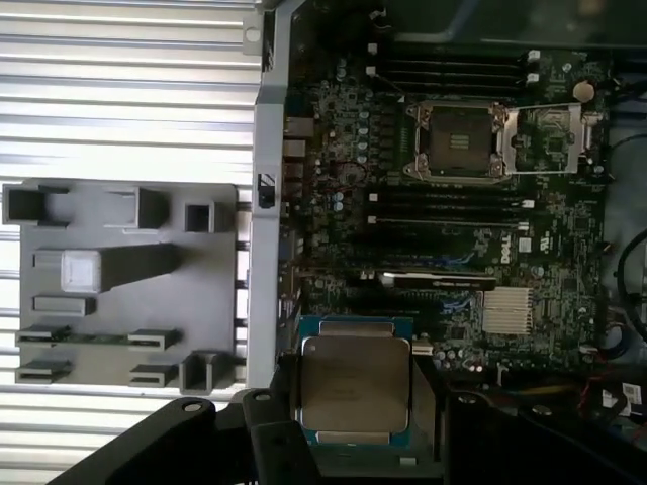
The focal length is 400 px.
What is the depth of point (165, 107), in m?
0.399
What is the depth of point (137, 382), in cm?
38.3
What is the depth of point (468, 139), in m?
0.375
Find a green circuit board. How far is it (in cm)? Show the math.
Pixel: (452, 226)
Edge pixels: (292, 203), (603, 214)
Size in pixels = √((603 − 292)² + (214 − 203)²) = 311 px
Physical size ≈ 29.9 cm
Depth = focal length × physical size ÷ size in pixels = 400 × 29.9 ÷ 311 = 38.5 cm
